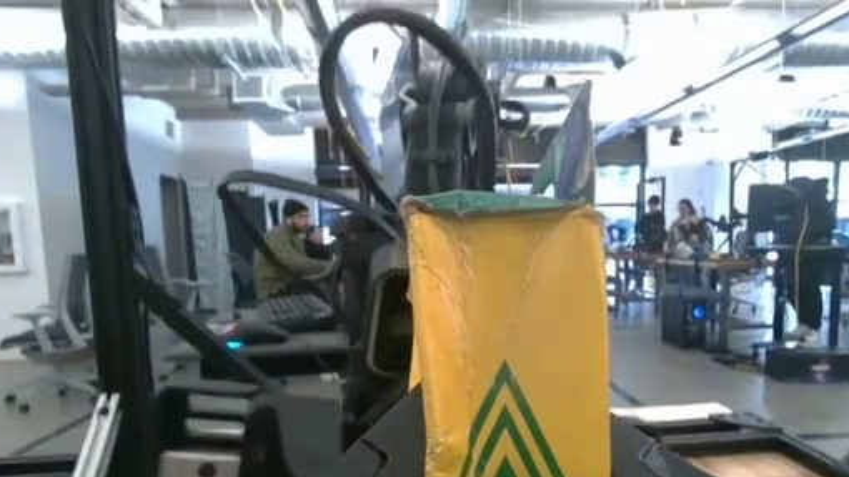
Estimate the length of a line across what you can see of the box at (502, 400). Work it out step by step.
Actual size ≈ 2.4 cm
Edge pixels: (424, 403), (608, 397)
Size in pixels = √((608 - 424)² + (403 - 397)²) = 184 px
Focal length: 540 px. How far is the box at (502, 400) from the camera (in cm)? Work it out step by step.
Distance = focal length · actual size / size in pixels = 540 · 2.4 / 184 = 7.0 cm
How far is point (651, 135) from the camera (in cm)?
468.4
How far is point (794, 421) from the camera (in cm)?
285.1
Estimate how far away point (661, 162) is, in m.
4.696
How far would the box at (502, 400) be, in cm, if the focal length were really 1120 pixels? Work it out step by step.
Distance = focal length · actual size / size in pixels = 1120 · 2.4 / 184 = 14.6 cm
